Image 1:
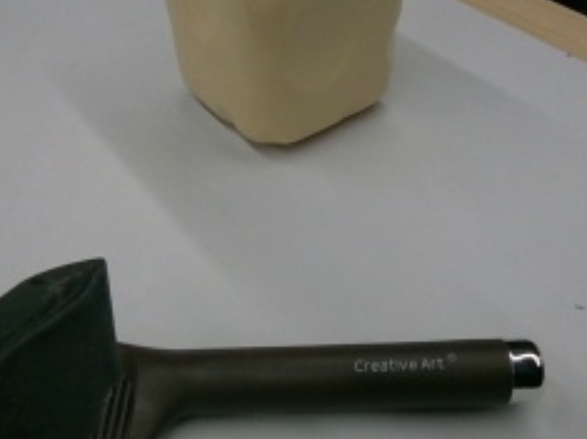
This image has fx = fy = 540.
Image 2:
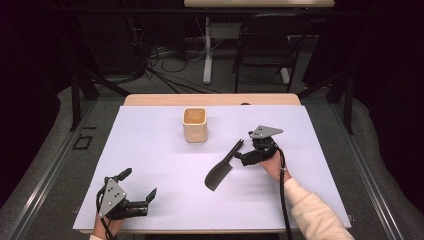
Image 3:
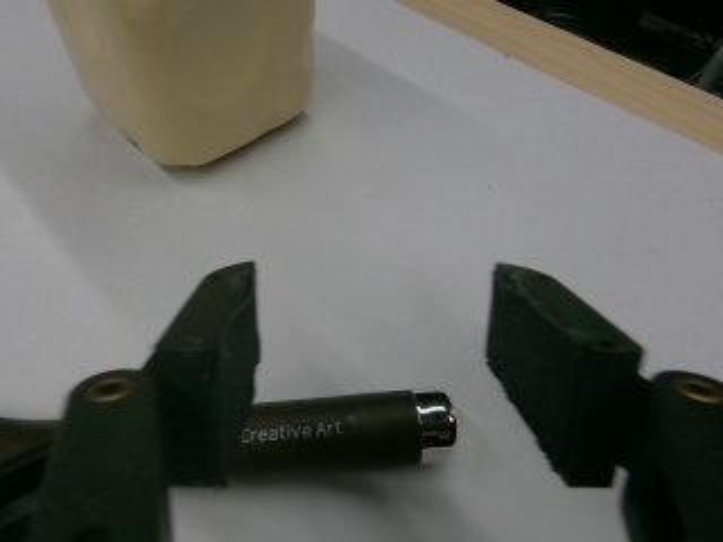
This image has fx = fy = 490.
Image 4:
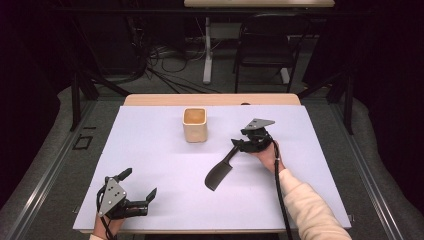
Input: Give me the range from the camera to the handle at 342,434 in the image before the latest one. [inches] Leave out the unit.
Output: 4.6
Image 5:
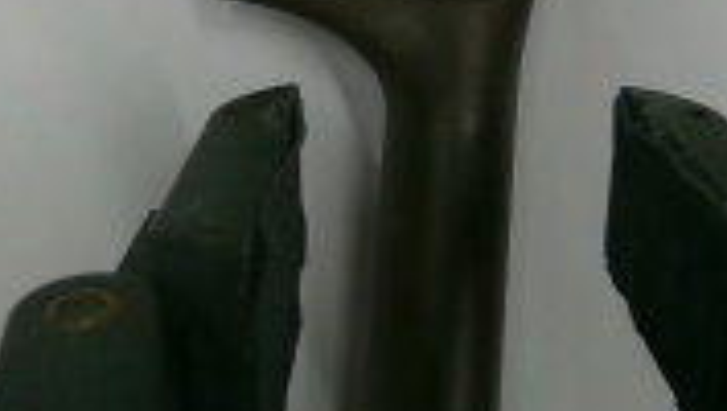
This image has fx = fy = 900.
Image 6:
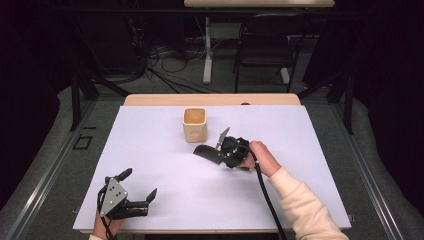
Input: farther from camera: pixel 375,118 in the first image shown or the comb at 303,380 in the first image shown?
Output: pixel 375,118 in the first image shown
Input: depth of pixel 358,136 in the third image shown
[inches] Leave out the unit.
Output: 8.6
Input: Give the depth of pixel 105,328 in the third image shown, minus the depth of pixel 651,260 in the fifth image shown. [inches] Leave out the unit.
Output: 2.4
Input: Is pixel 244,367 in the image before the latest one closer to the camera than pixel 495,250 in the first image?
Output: Yes.
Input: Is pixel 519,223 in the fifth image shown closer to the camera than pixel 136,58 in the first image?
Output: Yes.
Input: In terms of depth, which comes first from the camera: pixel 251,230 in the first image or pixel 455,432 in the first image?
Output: pixel 455,432 in the first image
